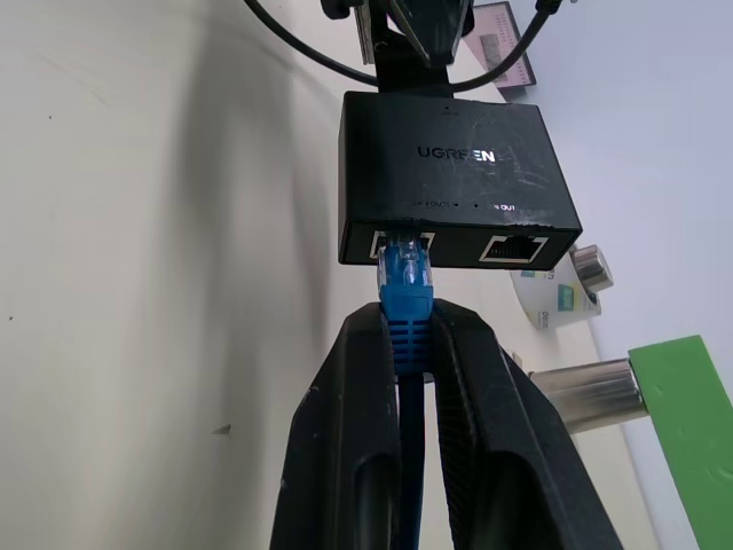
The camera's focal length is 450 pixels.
Work out how far the spot at pixel (432,132) is from the camera's viewpoint. Answer in a sentence.
Looking through the camera, the spot at pixel (432,132) is about 13 centimeters away.

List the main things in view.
A black UGREEN network box, a blue cable with a clear plug, black gripper fingers, black cables, a green block and metal cylinders are in view.

How far is the black box @ (452,179) from the spot at pixel (146,233)? Answer in a sentence.
Measured point to point, the black box @ (452,179) and the spot at pixel (146,233) are 10 centimeters apart.

Find the distance between the spot at pixel (181,296) and the camera. Answer in a sentence.
The spot at pixel (181,296) lies at roughly 15 centimeters from the camera.

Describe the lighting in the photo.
The lighting is soft and fairly even, with blurred shadows on the pale surface to the left.

Is the black box @ (452,179) out past 20 centimeters from the camera? Write 1 for yes and 0 for no.
0

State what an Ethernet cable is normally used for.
Connecting devices to a wired network

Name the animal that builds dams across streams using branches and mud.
The beaver

